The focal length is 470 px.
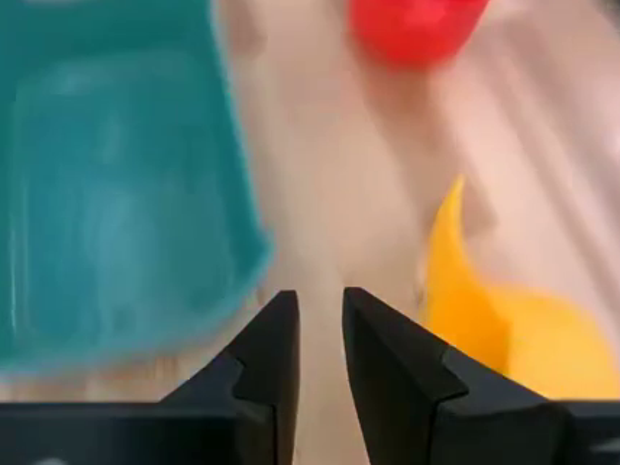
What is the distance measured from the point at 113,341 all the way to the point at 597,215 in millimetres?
256

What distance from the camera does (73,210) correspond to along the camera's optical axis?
242 mm

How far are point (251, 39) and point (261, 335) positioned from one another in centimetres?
26.0

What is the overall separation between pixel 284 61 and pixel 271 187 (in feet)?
0.291

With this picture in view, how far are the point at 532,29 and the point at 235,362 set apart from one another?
1.062 feet

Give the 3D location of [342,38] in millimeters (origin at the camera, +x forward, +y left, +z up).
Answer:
(300, -20, 124)

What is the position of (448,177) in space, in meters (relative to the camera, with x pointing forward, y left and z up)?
(0.264, -0.075, 0.030)

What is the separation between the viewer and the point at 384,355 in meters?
0.076

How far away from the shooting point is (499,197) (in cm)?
26.0

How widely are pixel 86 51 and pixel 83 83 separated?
0.019 metres

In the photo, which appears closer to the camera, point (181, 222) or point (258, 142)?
point (181, 222)

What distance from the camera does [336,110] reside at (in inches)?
10.90

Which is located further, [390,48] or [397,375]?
[390,48]

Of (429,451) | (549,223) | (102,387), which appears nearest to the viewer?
(429,451)

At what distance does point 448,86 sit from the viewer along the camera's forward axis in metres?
0.288

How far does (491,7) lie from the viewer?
317 mm

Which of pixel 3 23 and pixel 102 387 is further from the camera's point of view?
pixel 3 23

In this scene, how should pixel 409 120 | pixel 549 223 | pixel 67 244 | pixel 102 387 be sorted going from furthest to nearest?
pixel 409 120 > pixel 549 223 > pixel 67 244 > pixel 102 387

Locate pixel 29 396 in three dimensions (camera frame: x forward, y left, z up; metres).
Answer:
(0.207, 0.130, -0.076)

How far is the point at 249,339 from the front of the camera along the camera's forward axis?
7.7 cm

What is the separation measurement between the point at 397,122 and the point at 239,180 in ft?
0.380

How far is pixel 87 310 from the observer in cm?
22.3

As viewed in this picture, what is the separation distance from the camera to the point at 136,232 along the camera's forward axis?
0.788 feet
